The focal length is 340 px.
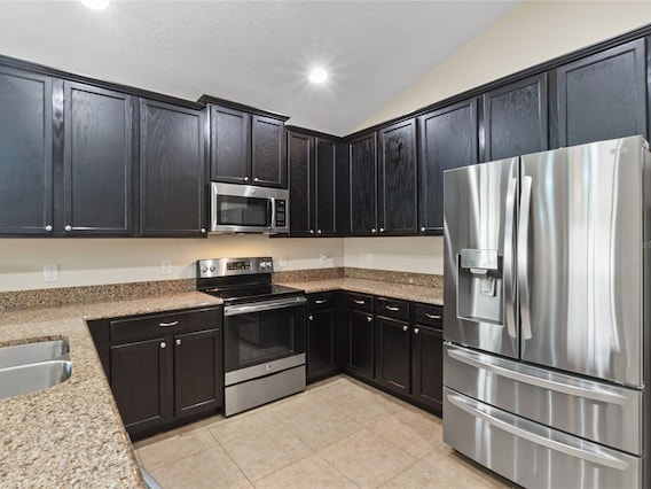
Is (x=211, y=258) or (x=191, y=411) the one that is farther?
(x=211, y=258)

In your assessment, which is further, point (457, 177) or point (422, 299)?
point (422, 299)

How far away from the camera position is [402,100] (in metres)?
3.51

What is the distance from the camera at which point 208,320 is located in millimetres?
2552

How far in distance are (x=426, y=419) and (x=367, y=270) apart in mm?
1676

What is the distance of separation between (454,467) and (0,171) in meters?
3.31

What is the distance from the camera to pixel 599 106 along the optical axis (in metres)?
2.11

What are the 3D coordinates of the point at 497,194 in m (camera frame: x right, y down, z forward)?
(0.98, -0.28, 1.99)

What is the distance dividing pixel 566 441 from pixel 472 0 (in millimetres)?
2914

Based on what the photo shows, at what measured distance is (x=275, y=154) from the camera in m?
3.18

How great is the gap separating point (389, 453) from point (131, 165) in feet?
8.83

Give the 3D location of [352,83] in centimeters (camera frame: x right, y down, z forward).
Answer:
(25, -153, 325)

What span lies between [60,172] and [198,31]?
1322 millimetres

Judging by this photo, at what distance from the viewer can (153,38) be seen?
224cm

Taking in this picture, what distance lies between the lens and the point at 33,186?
6.85 ft

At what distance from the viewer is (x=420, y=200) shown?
3043 millimetres

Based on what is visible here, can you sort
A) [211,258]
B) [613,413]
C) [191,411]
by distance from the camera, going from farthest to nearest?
[211,258]
[191,411]
[613,413]

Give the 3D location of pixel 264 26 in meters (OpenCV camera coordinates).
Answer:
(-0.44, -1.53, 2.39)

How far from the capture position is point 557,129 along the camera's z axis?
2272mm

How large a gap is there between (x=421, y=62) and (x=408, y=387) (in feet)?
9.36

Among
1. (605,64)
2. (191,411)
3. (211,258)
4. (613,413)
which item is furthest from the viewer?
(211,258)

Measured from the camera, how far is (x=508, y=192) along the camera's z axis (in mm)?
1923
